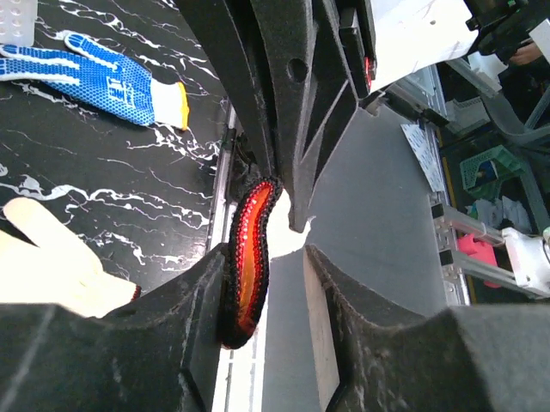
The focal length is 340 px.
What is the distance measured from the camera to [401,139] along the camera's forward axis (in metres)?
0.806

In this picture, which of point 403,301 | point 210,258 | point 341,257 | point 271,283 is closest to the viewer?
point 210,258

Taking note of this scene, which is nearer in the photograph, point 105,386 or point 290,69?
point 105,386

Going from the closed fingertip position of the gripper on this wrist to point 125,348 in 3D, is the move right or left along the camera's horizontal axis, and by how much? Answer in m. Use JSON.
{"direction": "left", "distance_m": 0.020}

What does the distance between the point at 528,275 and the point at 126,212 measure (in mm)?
906

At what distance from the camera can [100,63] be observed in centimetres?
43.4

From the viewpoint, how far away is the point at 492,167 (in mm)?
2367

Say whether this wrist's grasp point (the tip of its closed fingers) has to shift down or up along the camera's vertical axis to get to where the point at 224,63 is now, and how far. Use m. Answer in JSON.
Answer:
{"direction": "up", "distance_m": 0.079}

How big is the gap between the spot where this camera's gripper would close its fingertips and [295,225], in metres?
0.024

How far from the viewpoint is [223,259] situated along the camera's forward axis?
0.124 meters

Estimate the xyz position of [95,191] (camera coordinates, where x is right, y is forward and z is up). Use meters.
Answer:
(-0.196, 0.381, 0.020)

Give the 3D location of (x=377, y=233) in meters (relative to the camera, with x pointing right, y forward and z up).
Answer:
(0.203, 0.626, -0.046)

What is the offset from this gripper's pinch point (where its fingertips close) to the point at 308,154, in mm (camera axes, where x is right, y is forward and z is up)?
(21, 17, 45)

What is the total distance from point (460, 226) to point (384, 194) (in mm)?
232

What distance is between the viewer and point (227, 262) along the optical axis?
0.421 ft

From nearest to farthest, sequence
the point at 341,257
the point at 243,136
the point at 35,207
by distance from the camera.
the point at 35,207, the point at 243,136, the point at 341,257

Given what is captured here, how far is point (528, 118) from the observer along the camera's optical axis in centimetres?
166.3

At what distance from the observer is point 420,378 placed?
4.1 centimetres

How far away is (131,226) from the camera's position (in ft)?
1.274

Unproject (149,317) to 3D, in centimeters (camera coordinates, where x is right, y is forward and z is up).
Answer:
(-2.4, 6.9, -2.2)

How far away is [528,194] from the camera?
216.8 centimetres

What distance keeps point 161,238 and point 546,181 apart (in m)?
2.647

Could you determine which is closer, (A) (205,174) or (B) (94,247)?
(B) (94,247)

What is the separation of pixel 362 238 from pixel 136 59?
460mm

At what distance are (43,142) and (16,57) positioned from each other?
0.337ft

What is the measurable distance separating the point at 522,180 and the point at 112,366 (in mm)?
2774

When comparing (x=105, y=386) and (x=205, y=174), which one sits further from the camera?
(x=205, y=174)
